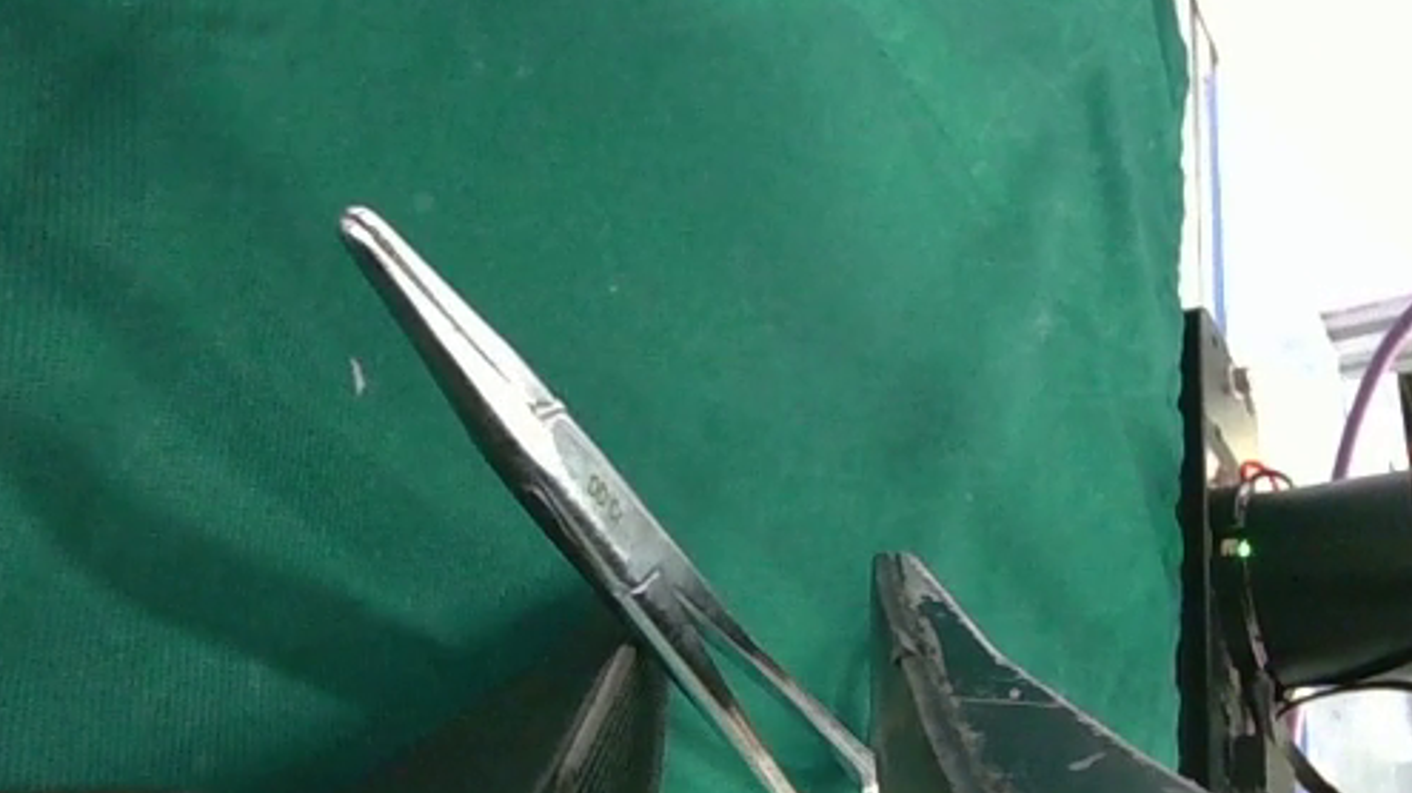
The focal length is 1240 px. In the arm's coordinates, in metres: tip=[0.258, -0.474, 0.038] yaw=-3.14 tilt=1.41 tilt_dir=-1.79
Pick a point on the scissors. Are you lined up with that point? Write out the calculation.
Scissors: at (543, 454)
Where the gripper would land if lowered straight down: (653, 609)
Error right in the picture ≈ -0.048 m
Error up in the picture ≈ -0.003 m
Picture right, in the arm's axes = (cos(yaw), sin(yaw)) = (cos(-3.14), sin(-3.14)) = (-1.000, -0.002)
Picture up, in the arm's axes = (-sin(yaw), cos(yaw)) = (0.002, -1.000)
Move = error right × picture right + error up × picture up = -0.048 × (-1.000, -0.002) + (-0.003) × (0.002, -1.000) = (0.048, 0.003) m
Goal = tip + move = (0.258, -0.474) + (0.048, 0.003) = (0.306, -0.471) m
Distance to move = √(0.048² + 0.003²) = 0.048 m
Lined up (within 0.02 m)? 0.048 ≥ 0.02, so no
